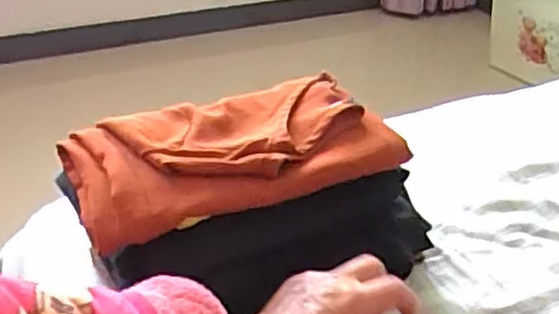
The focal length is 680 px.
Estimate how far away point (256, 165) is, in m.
0.56
